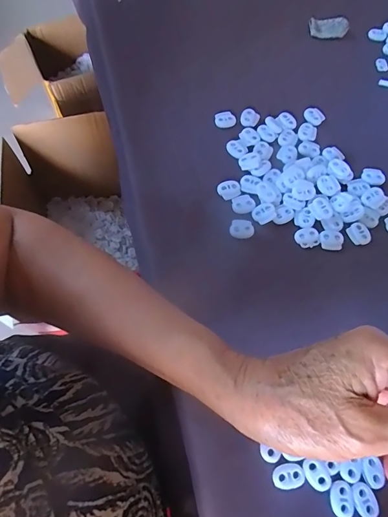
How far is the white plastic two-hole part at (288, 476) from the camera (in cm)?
26.0
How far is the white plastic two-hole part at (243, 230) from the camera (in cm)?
34.4
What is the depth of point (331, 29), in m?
0.463
